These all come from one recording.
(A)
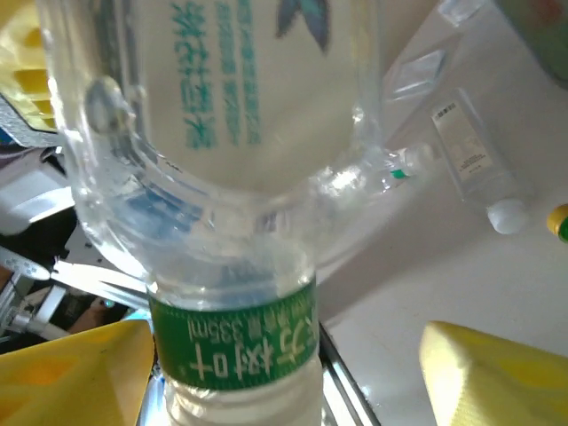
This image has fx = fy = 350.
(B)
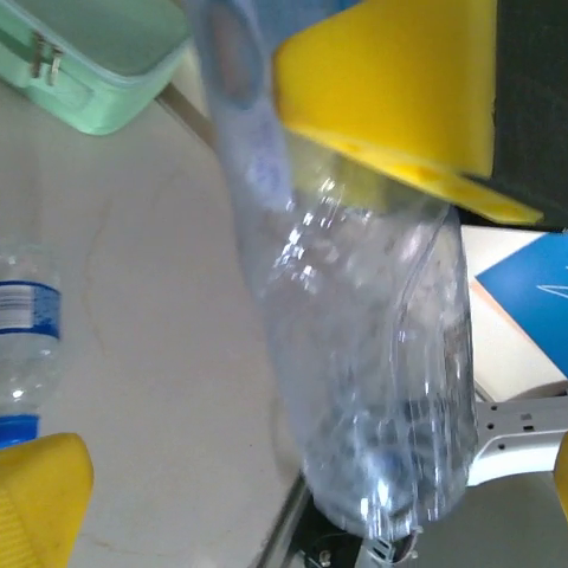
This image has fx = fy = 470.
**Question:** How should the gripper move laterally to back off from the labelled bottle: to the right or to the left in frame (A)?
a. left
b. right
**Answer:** a

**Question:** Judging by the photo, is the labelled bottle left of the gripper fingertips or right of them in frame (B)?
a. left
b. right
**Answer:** a

